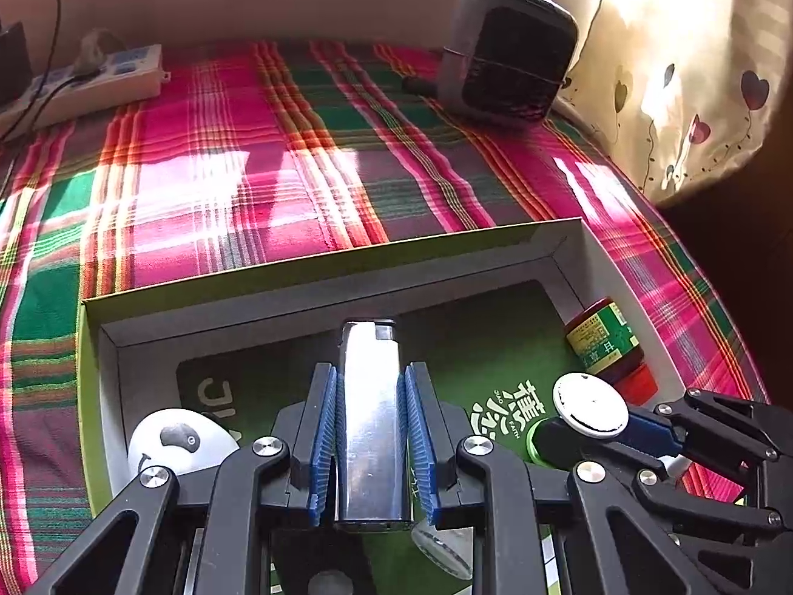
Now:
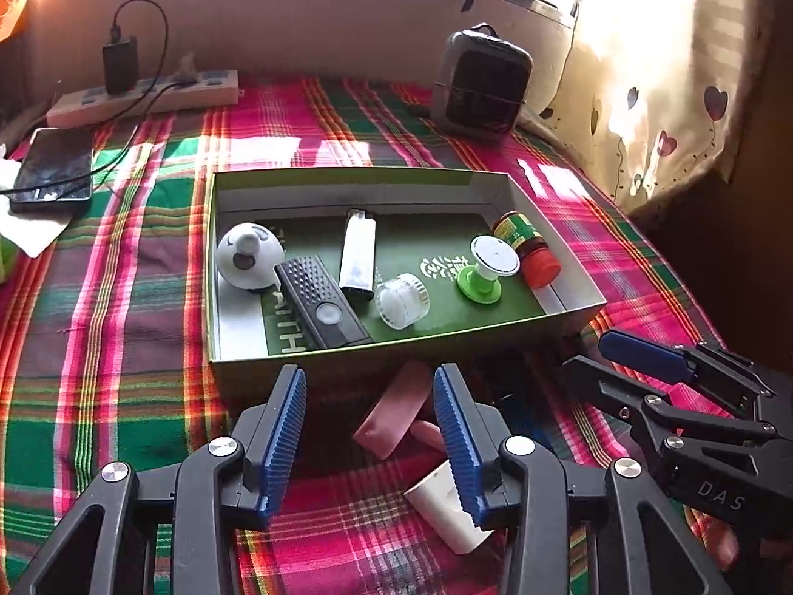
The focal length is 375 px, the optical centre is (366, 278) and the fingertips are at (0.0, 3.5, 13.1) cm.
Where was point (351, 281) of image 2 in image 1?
[362, 505]
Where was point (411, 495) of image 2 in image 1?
out of view
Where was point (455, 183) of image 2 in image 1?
[507, 243]
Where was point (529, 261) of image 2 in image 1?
[627, 386]
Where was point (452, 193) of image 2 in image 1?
[500, 257]
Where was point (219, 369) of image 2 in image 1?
out of view
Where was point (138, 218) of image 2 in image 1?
[6, 369]
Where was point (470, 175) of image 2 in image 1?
[532, 230]
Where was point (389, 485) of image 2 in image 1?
out of view
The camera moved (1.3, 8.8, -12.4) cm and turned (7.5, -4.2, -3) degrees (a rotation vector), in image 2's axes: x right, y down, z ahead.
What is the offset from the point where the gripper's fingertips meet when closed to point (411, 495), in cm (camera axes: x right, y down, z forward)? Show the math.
Same point in image 1: out of view, so can't triangulate
Depth by eye ≈ 14.1 cm
Right of the camera ≈ 1.9 cm
Down from the camera ≈ 9.3 cm
From the fingertips = (right, down, depth) − fingertips = (1.9, 9.3, 14.1) − (0.0, 3.5, 13.1) = (1.9, 5.8, 1.0) cm
Between the fingers? no
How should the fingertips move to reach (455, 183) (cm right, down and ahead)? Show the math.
Same point in image 1: (507, 243)
Lens distortion: small
With the camera's turn undone = (507, 243) rotated by (-7.5, 4.2, 3) degrees = (539, 300)
Disparity in y = 300 − 183 = 117 px
Pixels from centre = 300 − 278 = 22 px
Depth = (focal length × move down − pixels from centre × move ahead) ÷ disparity = (375 × 8.8 − 22 × (-12.4)) ÷ 117 = (3300 − (-272.8)) ÷ 117 = 3572.8 ÷ 117 = 30.5 cm
Right of the camera ≈ 7.5 cm
Down from the camera ≈ -8.1 cm
From the fingertips = (right, down, depth) − fingertips = (7.5, -8.1, 30.5) − (0.0, 3.5, 13.1) = (7.5, -11.6, 17.4) cm
Between the fingers? no
